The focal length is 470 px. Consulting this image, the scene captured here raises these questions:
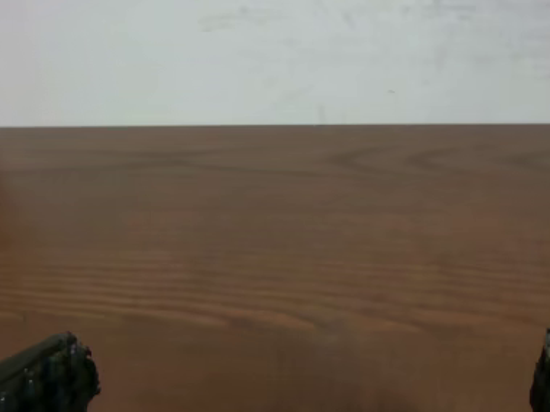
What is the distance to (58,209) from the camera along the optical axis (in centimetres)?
47.8

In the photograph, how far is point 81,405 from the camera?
0.10m

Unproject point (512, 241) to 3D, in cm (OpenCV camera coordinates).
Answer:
(19.5, 2.9, 37.0)

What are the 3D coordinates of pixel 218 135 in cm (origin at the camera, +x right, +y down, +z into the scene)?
(-6.9, -8.9, 60.1)

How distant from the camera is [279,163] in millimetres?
525

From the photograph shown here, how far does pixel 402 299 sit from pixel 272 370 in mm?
106

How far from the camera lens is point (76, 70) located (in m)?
0.62

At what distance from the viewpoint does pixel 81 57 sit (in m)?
0.61

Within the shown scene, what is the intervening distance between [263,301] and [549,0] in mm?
454

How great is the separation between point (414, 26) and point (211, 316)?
0.40 m

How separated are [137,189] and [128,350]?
0.719ft

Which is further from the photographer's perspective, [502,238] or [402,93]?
[402,93]

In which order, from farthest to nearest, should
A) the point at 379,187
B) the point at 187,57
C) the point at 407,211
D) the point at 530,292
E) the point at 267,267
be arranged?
the point at 187,57
the point at 379,187
the point at 407,211
the point at 267,267
the point at 530,292

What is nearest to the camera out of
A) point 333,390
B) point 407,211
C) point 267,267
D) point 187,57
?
point 333,390

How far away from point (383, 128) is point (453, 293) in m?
0.30

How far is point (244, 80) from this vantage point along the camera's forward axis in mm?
592

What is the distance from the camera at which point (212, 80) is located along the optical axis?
1.963ft

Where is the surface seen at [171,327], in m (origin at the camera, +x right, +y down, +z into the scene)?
(-0.069, 0.082, 0.330)

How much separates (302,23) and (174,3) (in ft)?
0.49

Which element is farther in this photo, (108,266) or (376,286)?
(108,266)

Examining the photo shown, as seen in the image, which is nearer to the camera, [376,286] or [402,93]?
[376,286]

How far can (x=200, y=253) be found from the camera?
0.40 m

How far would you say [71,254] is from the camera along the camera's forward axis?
0.41 meters
